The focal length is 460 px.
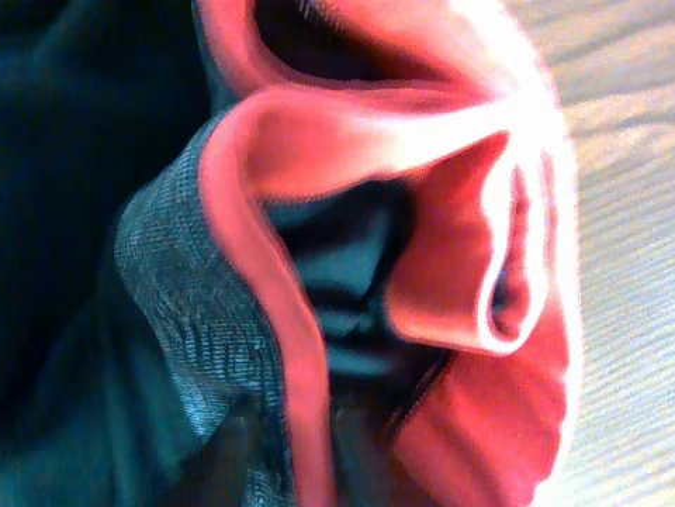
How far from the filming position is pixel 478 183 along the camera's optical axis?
131 millimetres

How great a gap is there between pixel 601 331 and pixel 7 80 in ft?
0.875

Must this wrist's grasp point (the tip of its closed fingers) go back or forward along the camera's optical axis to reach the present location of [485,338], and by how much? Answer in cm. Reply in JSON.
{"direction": "forward", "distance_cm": 3.7}

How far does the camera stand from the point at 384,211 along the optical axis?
174 mm

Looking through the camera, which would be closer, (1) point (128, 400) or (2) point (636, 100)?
(1) point (128, 400)

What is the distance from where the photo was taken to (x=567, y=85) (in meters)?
0.200

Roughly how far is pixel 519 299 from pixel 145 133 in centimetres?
13.7

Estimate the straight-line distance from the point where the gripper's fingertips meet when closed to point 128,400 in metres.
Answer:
0.104

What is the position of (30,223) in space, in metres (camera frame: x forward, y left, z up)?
(0.155, 0.111, 0.011)

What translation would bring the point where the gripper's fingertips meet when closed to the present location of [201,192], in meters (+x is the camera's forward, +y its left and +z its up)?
(-0.005, 0.018, 0.046)

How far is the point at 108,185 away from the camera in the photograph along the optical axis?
160 mm

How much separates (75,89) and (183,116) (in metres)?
0.038

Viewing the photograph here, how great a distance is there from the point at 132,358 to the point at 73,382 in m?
0.026

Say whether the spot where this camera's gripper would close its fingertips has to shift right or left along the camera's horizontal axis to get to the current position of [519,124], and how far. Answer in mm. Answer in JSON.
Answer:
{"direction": "right", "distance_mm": 57}

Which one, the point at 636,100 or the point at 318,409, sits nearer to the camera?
the point at 318,409

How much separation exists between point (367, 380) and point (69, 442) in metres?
0.121

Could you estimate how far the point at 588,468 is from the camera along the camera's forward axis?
23.6cm

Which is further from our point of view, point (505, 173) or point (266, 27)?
point (266, 27)

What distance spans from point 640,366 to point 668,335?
20 millimetres

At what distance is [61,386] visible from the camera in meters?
0.165

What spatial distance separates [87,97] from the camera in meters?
0.154

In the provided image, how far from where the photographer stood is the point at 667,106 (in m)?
0.215

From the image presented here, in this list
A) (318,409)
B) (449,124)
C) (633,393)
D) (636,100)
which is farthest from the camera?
(633,393)

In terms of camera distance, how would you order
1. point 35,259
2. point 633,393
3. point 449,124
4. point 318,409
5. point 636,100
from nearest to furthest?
point 318,409 < point 449,124 < point 35,259 < point 636,100 < point 633,393

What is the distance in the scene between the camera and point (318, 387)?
3.26 inches

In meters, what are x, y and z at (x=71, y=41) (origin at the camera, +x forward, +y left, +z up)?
(0.149, 0.092, 0.073)

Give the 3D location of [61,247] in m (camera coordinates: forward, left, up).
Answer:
(0.159, 0.102, 0.002)
